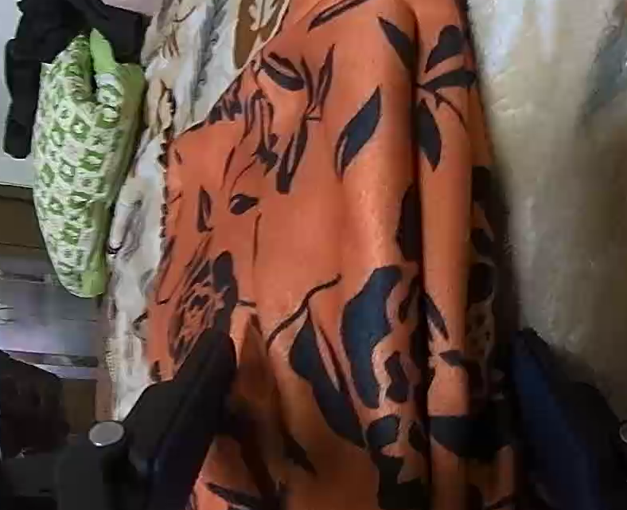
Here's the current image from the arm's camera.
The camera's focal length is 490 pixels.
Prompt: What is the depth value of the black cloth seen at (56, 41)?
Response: 71.5 centimeters, roughly.

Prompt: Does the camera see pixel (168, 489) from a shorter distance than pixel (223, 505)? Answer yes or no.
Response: Yes.

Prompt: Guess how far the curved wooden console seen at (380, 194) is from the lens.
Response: I'd need a view that shows the curved wooden console, and this one doesn't.

